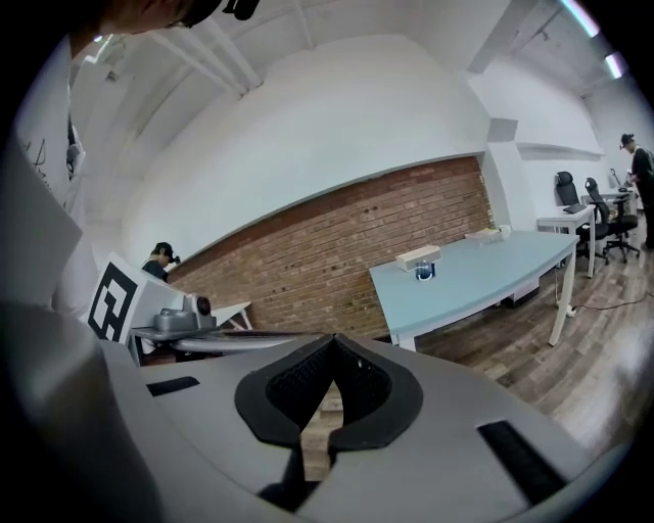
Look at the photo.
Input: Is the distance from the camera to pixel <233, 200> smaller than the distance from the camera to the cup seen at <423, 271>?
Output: no
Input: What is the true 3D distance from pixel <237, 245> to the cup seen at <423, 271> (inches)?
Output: Around 59.3in.
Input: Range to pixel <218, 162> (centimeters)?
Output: The camera is 106.9cm from pixel <218, 162>.
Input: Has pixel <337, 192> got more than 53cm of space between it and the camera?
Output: yes
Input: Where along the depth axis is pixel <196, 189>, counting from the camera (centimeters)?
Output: 114.4cm, roughly.
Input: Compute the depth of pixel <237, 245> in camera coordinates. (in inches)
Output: Looks like 52.3in.
